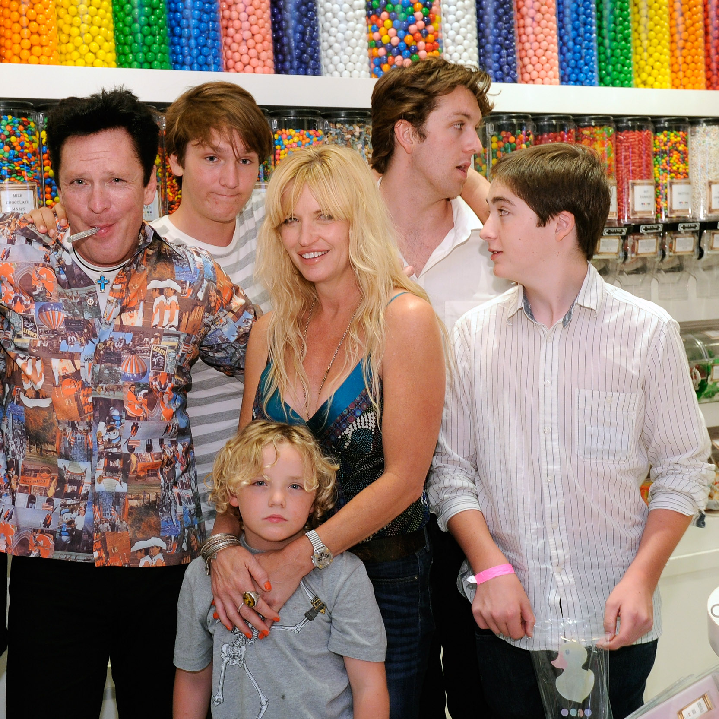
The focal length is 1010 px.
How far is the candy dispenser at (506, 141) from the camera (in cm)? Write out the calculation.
Endpoints: (490, 114), (490, 179)
Real size ≈ 20.1 cm
Apparent size = 179 − 114 = 65 px
Distance from the camera = focal length × real size / apparent size = 1010 × 20.1 / 65 = 312.3 cm
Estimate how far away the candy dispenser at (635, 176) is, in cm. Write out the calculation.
Endpoints: (632, 116), (637, 223)
Real size ≈ 34.1 cm
Apparent size = √((637 − 632)² + (223 − 116)²) = 107 px
Distance from the camera = focal length × real size / apparent size = 1010 × 34.1 / 107 = 321.9 cm
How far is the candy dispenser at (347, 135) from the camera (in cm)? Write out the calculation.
Endpoints: (368, 110), (369, 163)
Real size ≈ 14.9 cm
Apparent size = √((369 − 368)² + (163 − 110)²) = 53 px
Distance from the camera = focal length × real size / apparent size = 1010 × 14.9 / 53 = 283.9 cm
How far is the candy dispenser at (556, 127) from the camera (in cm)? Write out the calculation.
Endpoints: (532, 129), (575, 129)
Real size ≈ 13.3 cm
Apparent size = 575 − 532 = 43 px
Distance from the camera = focal length × real size / apparent size = 1010 × 13.3 / 43 = 312.4 cm
